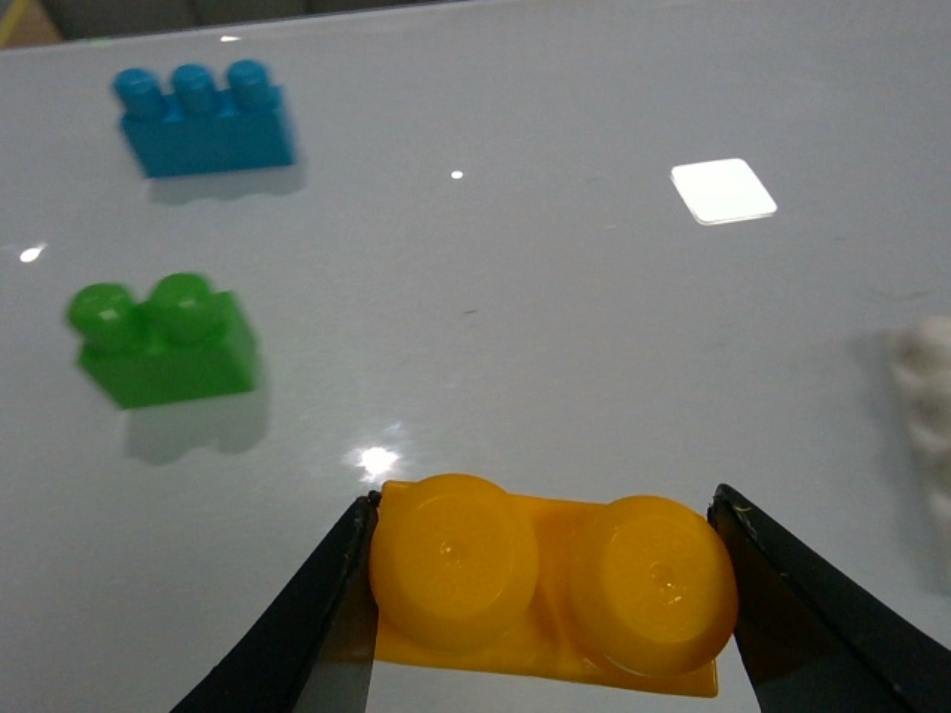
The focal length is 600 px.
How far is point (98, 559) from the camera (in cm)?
23.9
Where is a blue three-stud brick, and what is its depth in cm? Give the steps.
Position in the image: (202, 127)
Endpoints: (121, 125), (285, 110)
Size in pixels = √((285 - 121)² + (125 - 110)²) = 165 px
True size ≈ 9.7 cm
Distance from the camera = focal length · true size / size in pixels = 600 · 9.7 / 165 = 35.3 cm
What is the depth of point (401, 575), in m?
0.084
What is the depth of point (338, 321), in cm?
30.9
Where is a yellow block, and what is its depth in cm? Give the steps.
Position in the image: (494, 580)
Endpoints: (371, 562), (735, 603)
Size in pixels = √((735 - 371)² + (603 - 562)²) = 366 px
True size ≈ 5.2 cm
Distance from the camera = focal length · true size / size in pixels = 600 · 5.2 / 366 = 8.5 cm
